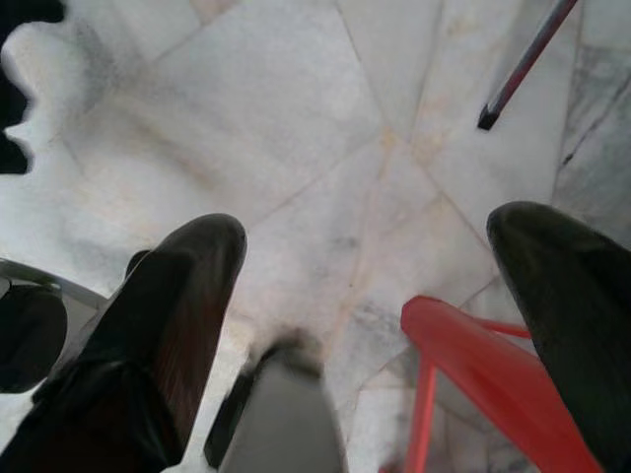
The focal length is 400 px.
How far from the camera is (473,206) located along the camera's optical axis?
67.1 centimetres

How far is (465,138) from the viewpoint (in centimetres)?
67.0

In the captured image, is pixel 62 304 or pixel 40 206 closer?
pixel 62 304

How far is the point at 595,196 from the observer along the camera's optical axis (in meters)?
0.680

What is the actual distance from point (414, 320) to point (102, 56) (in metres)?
0.657

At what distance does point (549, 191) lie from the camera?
67.7 cm

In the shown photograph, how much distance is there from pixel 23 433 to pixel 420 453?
0.557m

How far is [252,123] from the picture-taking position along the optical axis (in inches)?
25.95

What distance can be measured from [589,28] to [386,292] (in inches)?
22.54

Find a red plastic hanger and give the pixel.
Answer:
(463, 366)

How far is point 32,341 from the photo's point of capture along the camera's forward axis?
336mm

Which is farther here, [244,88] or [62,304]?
[244,88]

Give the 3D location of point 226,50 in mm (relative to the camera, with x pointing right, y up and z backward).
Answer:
(-152, 303, -655)

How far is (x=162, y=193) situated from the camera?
65.2cm

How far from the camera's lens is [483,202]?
67.2 cm

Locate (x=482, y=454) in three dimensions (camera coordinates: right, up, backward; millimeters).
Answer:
(273, -368, -655)

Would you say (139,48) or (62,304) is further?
(139,48)

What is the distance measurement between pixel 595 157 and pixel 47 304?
817 millimetres
